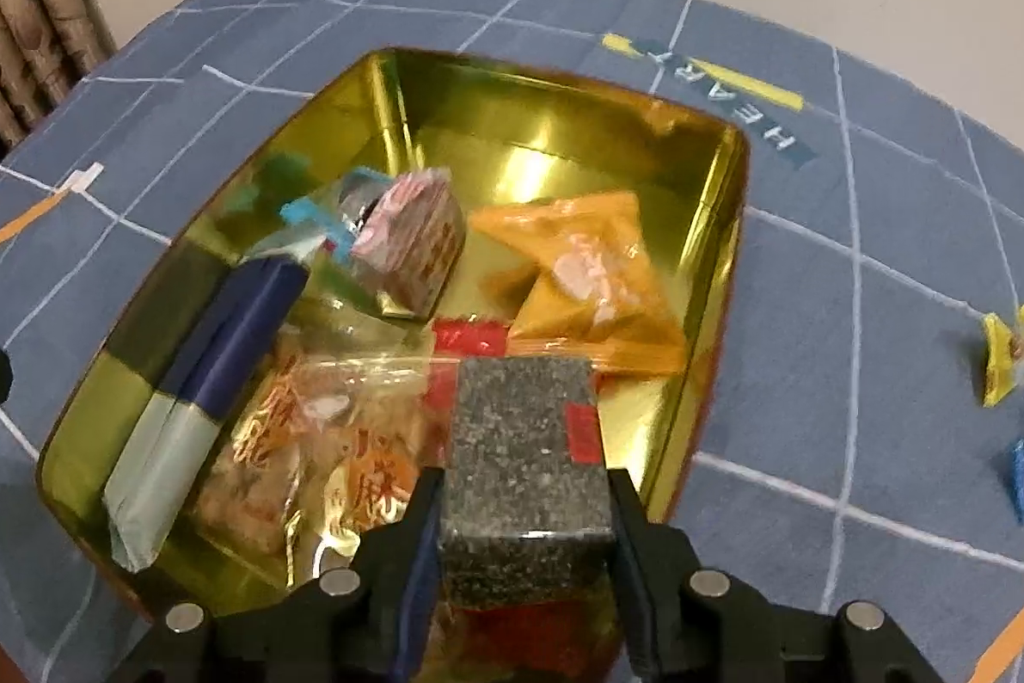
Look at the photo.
Question: Imagine walking toward the camera from a point far beyond both objects along its line of sight. Which would you reach second, the pink-wrapped cake or the grey speckled block snack?
A) the pink-wrapped cake B) the grey speckled block snack
Answer: B)

Question: Splitting the picture with one vertical line so the pink-wrapped cake and the orange packet seen at (592, 272) land on different sides, which side gets the pink-wrapped cake: left or right?
A) right B) left
Answer: B)

Question: A gripper sweeps horizontally across the image from the right edge to the left edge. Which does it pass first, the pink-wrapped cake or the orange packet seen at (592, 272)?
A) the pink-wrapped cake B) the orange packet
Answer: B)

